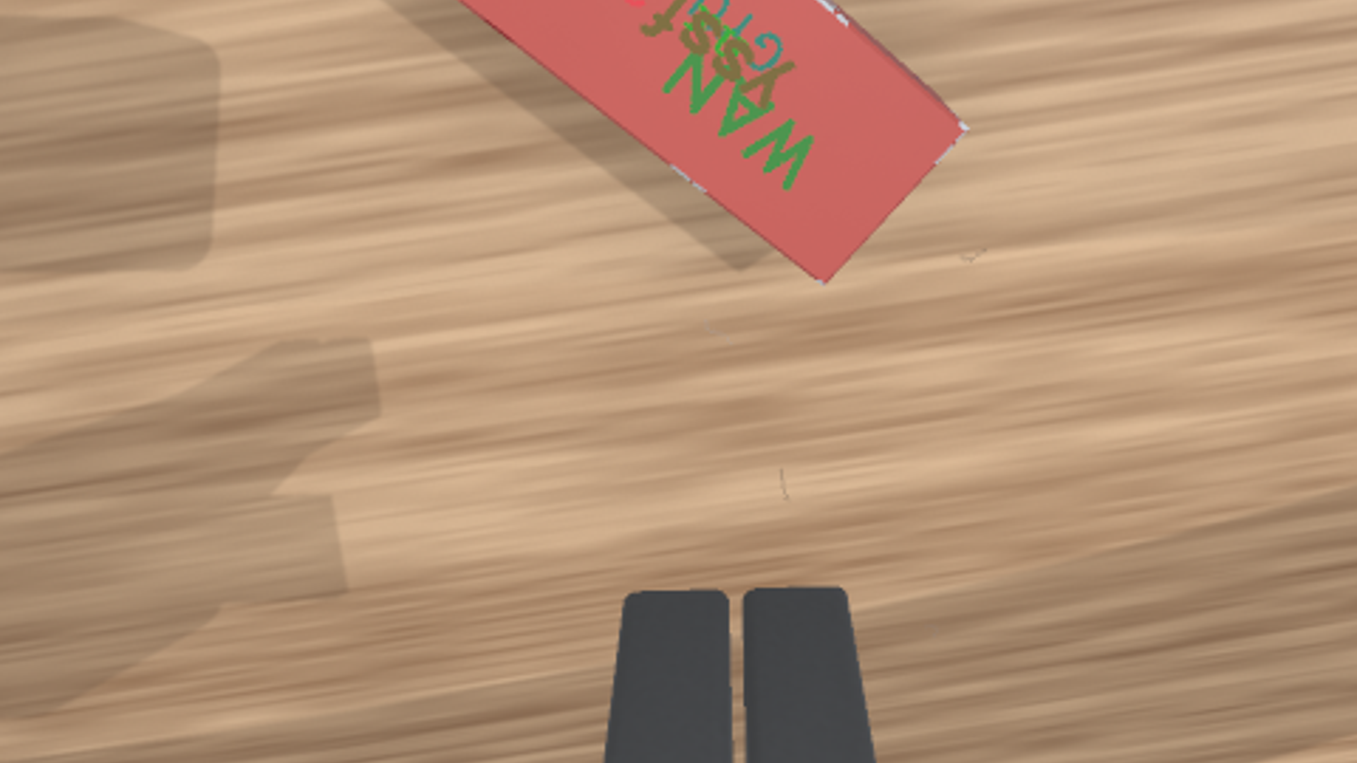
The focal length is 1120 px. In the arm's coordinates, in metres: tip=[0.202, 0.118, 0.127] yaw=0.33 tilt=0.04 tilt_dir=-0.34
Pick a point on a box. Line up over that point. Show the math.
Box: pixel (671, 15)
Where the gripper would land: (699, 152)
Offset right in the image ~ -0.004 m
Offset up in the image ~ 0.034 m
Image right, in the arm's axes = (cos(yaw), sin(yaw)) = (cos(0.33), sin(0.33)) = (0.946, 0.324)
Image up, in the arm's axes = (-sin(yaw), cos(yaw)) = (-0.324, 0.946)
Move = offset right * image right + offset up * image up = -0.004 * (0.946, 0.324) + 0.034 * (-0.324, 0.946) = (-0.015, 0.031) m
Goal = tip + move = (0.202, 0.118) + (-0.015, 0.031) = (0.187, 0.149) m
Length of the move = sqrt((-0.015)**2 + 0.031**2) = 0.034 m
Lined up to begin with (within 0.02 m)? 0.034 >= 0.02, so no
